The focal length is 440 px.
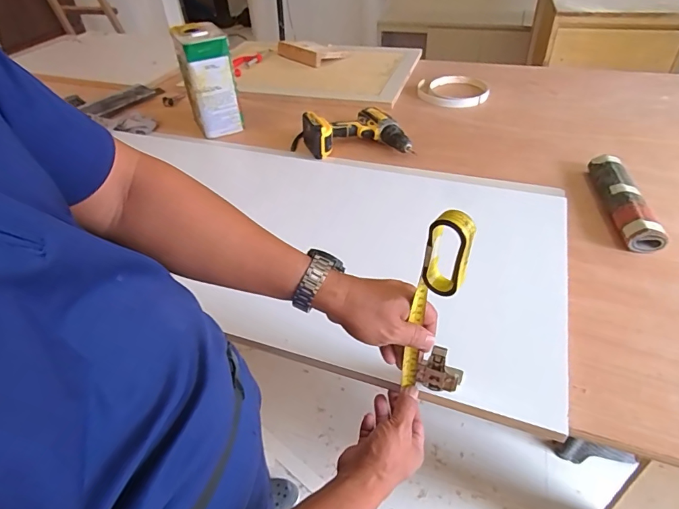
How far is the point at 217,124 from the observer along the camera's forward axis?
109.3cm

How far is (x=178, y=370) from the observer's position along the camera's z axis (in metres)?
0.309

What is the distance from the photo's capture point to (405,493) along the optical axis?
1.169 metres

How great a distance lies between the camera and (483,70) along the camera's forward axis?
4.396 ft

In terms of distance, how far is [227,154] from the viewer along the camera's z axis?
103.1cm

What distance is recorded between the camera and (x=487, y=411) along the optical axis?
508 mm

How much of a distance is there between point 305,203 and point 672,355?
718 millimetres

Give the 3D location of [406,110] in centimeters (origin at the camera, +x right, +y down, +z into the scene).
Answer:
(18.0, -39.0, 118.1)

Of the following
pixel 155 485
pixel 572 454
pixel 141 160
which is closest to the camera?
pixel 155 485

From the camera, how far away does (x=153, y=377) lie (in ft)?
0.949

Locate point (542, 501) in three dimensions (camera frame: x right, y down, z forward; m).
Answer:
(0.521, 0.635, 1.141)

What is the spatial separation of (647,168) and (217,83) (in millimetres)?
944

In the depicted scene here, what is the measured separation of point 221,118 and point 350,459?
0.890 m

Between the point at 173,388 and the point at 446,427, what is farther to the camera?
the point at 446,427

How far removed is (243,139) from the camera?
111.7 cm

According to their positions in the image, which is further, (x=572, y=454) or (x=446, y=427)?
(x=446, y=427)

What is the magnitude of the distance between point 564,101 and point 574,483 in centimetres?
100.9

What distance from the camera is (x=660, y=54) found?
1519mm

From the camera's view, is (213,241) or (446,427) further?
(446,427)

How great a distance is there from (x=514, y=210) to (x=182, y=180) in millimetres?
596

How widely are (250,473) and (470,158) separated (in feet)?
2.567

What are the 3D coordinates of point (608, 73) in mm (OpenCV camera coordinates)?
(774, -522, 1258)

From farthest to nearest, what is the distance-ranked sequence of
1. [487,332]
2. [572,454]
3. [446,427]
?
[446,427] → [572,454] → [487,332]
